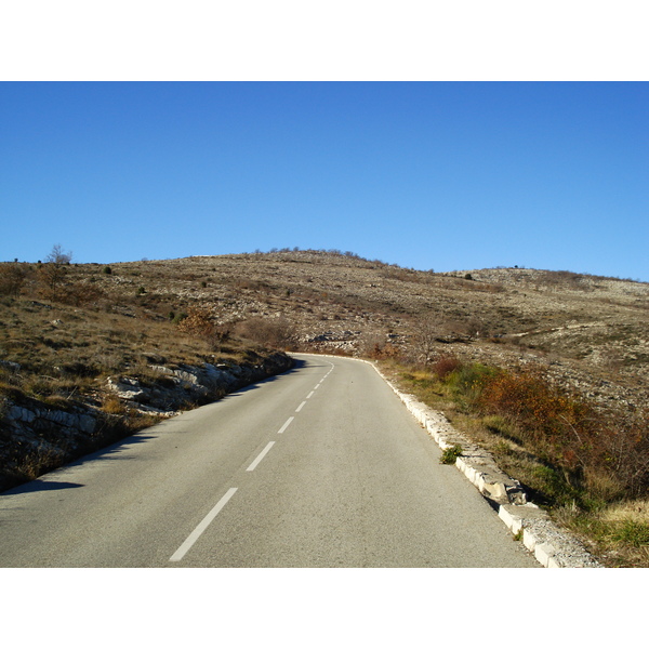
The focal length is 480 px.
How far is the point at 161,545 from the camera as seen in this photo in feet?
16.3

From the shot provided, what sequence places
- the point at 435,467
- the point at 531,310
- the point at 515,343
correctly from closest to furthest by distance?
the point at 435,467, the point at 515,343, the point at 531,310

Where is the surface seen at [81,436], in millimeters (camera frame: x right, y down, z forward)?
(-5002, 2306, 9945)

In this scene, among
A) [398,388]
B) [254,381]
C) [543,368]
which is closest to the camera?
[398,388]

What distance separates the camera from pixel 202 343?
26.3 meters

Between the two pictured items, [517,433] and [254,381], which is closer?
[517,433]

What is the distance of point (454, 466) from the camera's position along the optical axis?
8289mm

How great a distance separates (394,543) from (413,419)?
8.42 meters

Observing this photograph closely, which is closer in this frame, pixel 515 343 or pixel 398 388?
pixel 398 388

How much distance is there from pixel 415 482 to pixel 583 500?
7.88 feet

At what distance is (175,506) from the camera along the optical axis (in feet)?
20.2

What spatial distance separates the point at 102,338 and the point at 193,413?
314 inches

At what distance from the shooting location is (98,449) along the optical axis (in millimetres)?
9812

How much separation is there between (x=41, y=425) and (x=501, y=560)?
8651mm

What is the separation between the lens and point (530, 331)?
5644 centimetres

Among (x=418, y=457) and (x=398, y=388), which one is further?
(x=398, y=388)

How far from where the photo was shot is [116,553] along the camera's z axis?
479 cm

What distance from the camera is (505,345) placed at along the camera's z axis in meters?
44.3

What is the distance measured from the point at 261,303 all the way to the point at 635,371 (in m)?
39.6

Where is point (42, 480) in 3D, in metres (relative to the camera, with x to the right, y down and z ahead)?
(-4.40, 2.44, 7.54)

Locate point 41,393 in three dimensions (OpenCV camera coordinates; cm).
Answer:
(-651, 158, 1111)

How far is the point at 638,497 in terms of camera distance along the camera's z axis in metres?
7.71

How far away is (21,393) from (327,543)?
26.7ft
